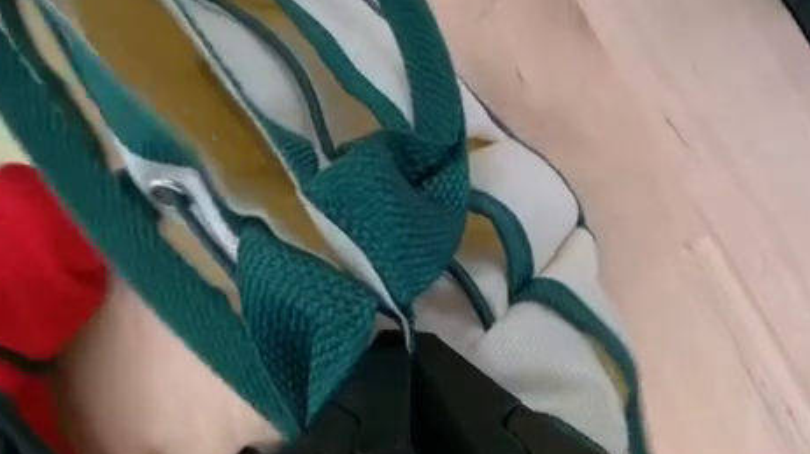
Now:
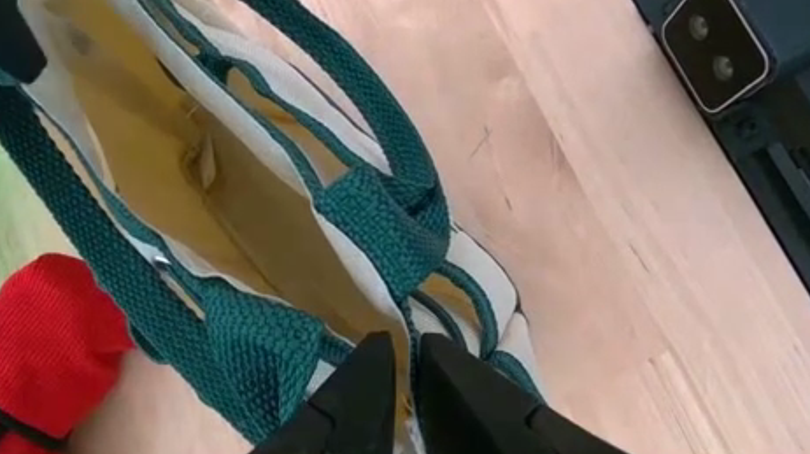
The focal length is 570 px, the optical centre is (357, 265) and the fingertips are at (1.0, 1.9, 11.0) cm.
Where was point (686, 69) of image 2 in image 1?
out of view
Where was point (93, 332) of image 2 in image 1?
[68, 249]
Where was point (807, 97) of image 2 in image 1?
out of view
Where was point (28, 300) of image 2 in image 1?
out of view
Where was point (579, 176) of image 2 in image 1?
[603, 39]
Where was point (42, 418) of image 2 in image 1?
[23, 341]
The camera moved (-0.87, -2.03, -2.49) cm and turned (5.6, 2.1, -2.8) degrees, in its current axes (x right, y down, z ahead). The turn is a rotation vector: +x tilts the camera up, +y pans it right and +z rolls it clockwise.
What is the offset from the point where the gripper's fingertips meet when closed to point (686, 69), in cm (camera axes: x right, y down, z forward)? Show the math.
In image 1: out of view, so can't triangulate
Depth by eye ≈ 22.9 cm
Right of the camera ≈ 13.4 cm
Down from the camera ≈ -8.0 cm
Offset = (right, down, depth) − fingertips = (13.4, -8.0, 22.9) − (1.0, 1.9, 11.0) = (12.4, -9.9, 11.9) cm
Between the fingers? no
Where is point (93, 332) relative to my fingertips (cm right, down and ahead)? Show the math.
In image 1: (68, 249)
Lens distortion: small
Without the rotation = (68, 249) rotated by (-5.6, -2.1, 2.8) degrees = (41, 290)
Parallax in x = 41 − 93 = -52 px
Pixels from centre = 41 − 357 = -316 px
Depth = (focal length × move right − pixels from centre × move ahead) / parallax = (570 × (-0.87) − (-316) × (-2.49)) / (-52) = (-495.9 − 786.84) / (-52) = -1282.74 / (-52) = 24.7 cm
Right of the camera = (x − centre x) × depth / focal length = (93 − 357) × 24.7 / 570 = -11.4 cm
Down from the camera = (y − centre y) × depth / focal length = (332 − 265) × 24.7 / 570 = 2.9 cm
Offset = (right, down, depth) − fingertips = (-11.4, 2.9, 24.7) − (1.0, 1.9, 11.0) = (-12.4, 1.0, 13.7) cm
Between the fingers? no
